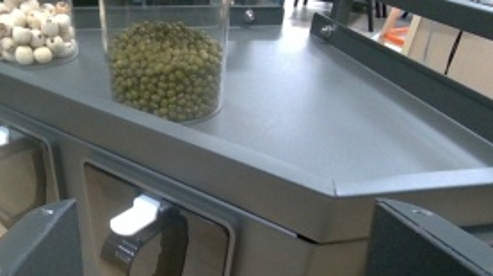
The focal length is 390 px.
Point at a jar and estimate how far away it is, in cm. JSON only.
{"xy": [164, 18], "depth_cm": 17.0}
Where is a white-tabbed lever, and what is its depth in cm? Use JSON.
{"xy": [137, 218], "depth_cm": 15.6}
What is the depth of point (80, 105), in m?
0.171
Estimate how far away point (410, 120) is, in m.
0.216
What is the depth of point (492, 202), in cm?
13.3
